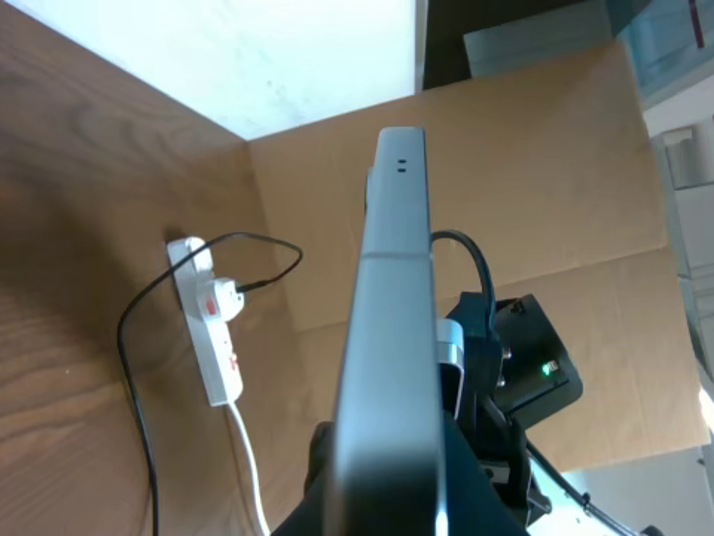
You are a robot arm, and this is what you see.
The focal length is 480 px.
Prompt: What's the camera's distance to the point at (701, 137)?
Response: 2965 mm

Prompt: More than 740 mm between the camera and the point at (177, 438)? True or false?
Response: false

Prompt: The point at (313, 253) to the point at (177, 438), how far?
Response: 547 mm

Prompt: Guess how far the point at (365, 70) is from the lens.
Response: 745 mm

